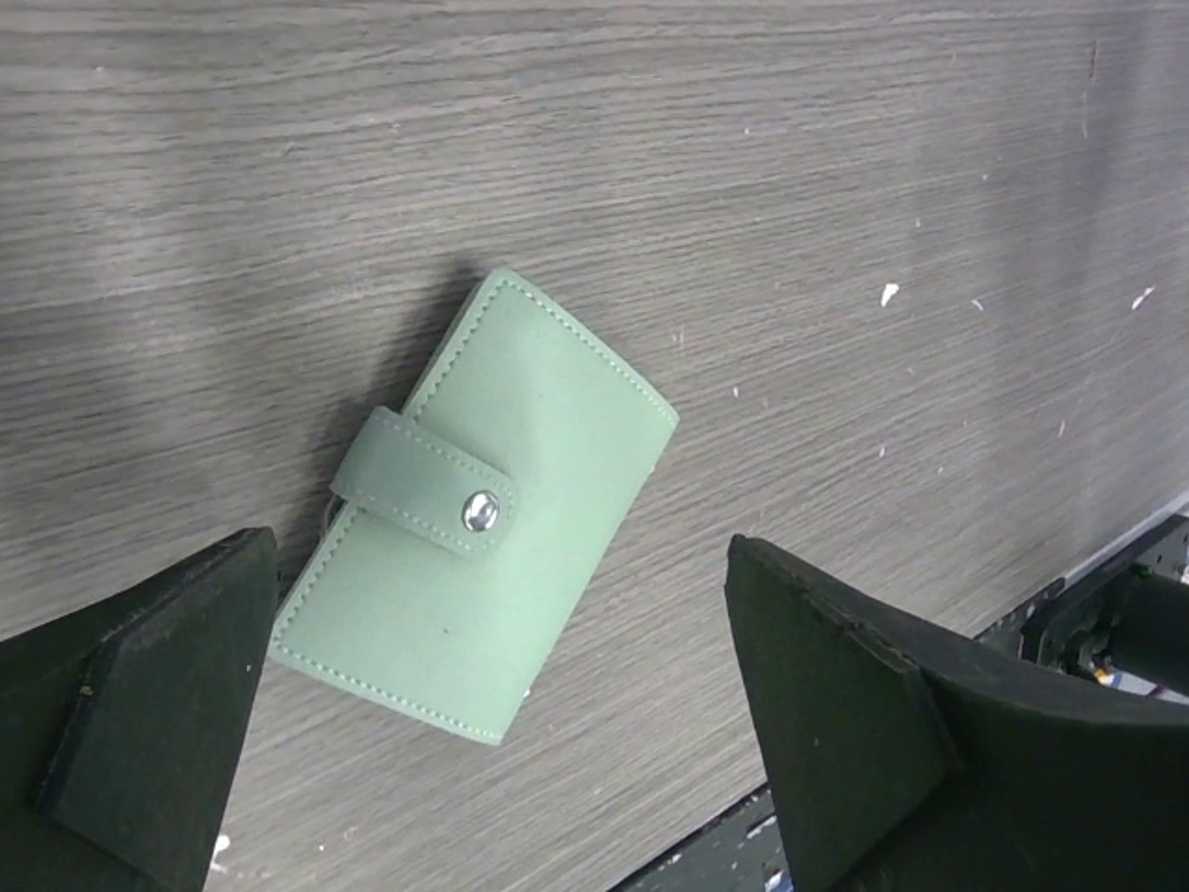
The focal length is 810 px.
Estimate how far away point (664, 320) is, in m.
0.234
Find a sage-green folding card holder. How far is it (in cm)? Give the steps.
Pixel: (487, 482)
Endpoints: (367, 698), (576, 323)
Span in the image = sqrt((576 - 367)**2 + (698 - 323)**2) = 429 px
Real span ~ 10.4 cm
Distance from the camera = focal length * real span / span in the image = 810 * 10.4 / 429 = 19.6 cm
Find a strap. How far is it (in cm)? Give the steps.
Pixel: (411, 478)
Endpoints: (352, 447), (506, 529)
Span in the image = sqrt((506 - 352)**2 + (529 - 447)**2) = 174 px
Real span ~ 4.2 cm
Distance from the camera = focal length * real span / span in the image = 810 * 4.2 / 174 = 19.6 cm
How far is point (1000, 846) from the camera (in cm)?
6.6
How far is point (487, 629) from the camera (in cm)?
20.5
